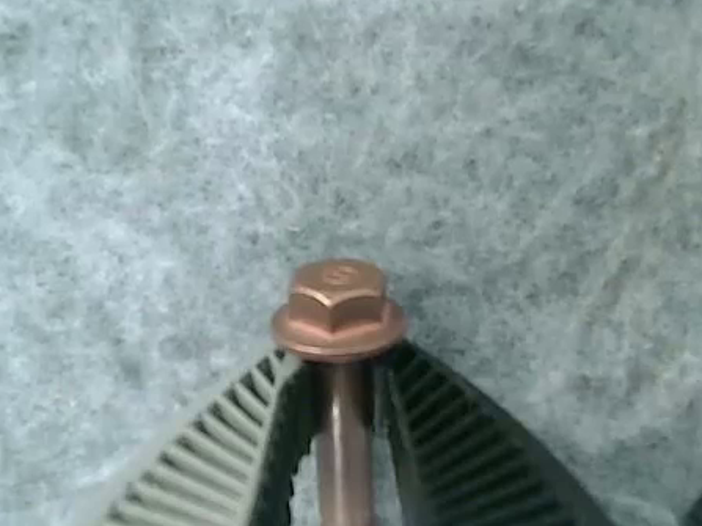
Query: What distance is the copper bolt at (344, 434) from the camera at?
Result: 4.6 inches or so.
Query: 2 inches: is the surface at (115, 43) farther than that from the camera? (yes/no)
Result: yes
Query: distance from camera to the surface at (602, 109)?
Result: 5.2 inches, roughly.
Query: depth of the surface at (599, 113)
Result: Roughly 5.2 inches.
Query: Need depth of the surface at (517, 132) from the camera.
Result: Close to 5.3 inches.
